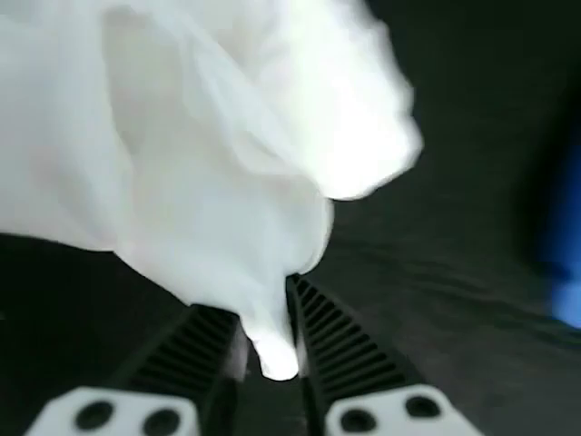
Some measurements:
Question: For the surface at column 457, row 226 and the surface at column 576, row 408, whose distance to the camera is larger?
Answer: The surface at column 576, row 408.

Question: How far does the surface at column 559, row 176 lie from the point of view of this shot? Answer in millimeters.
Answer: Roughly 189 millimetres.

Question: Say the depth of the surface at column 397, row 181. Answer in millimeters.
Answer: It's roughly 189 millimetres from the lens.

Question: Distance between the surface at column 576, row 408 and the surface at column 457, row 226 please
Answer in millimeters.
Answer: They're about 132 millimetres apart.

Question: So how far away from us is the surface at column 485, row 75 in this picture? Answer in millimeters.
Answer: Somewhere near 177 millimetres.

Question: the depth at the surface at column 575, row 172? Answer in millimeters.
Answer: It's roughly 185 millimetres from the lens.

